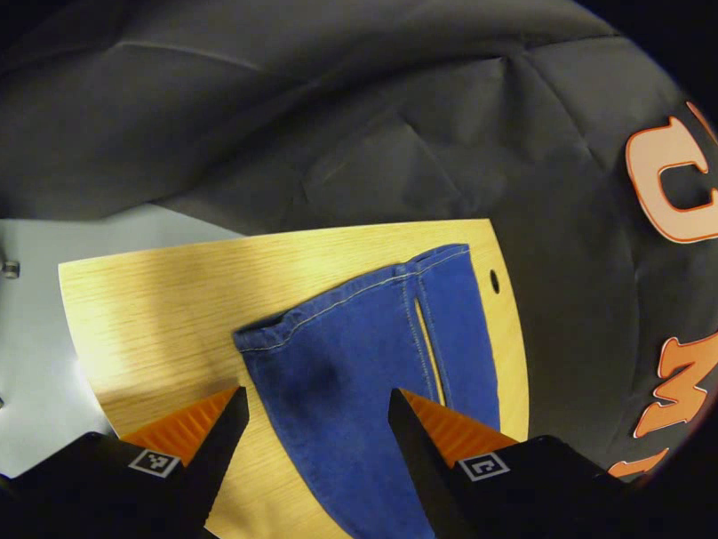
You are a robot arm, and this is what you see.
> i need the depth for pixel (236, 480)
0.121 meters
> What's the camera depth reading for pixel (284, 340)?
0.184 meters
> Pixel (139, 325) vs pixel (332, 421): is the first one farther from the camera?
no
